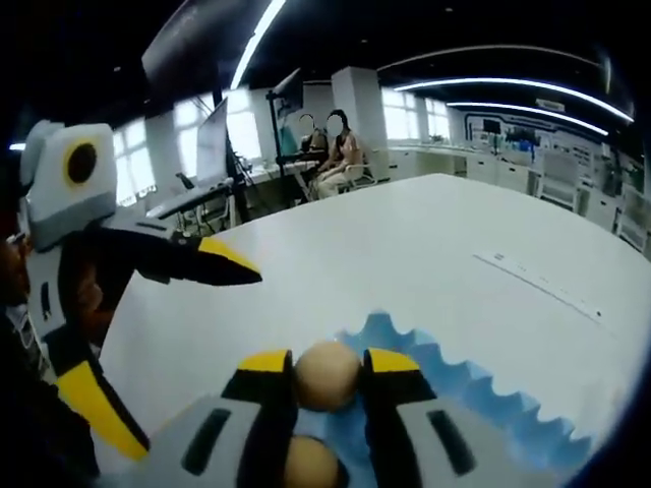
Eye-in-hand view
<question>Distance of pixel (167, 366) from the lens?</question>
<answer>0.15 meters</answer>
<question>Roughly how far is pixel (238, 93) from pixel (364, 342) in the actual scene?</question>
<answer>4.80 meters</answer>
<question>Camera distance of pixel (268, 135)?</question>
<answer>3.81 meters</answer>
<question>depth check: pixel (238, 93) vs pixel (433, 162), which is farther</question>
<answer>pixel (238, 93)</answer>
